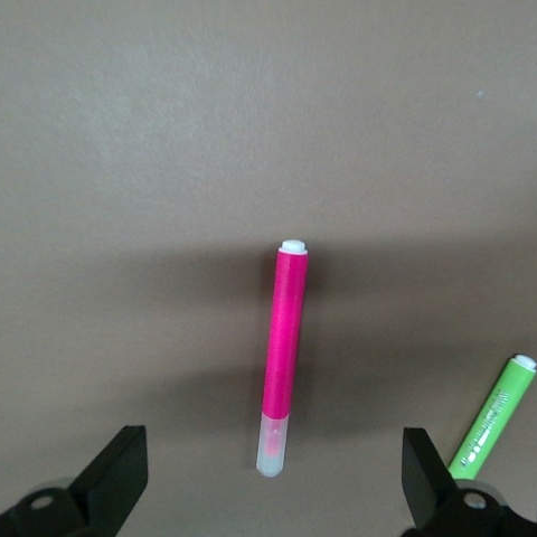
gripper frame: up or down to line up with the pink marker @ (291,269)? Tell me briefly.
You'd move up.
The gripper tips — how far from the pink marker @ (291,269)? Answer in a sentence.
The distance from the fingertips to the pink marker @ (291,269) is 8.7 centimetres.
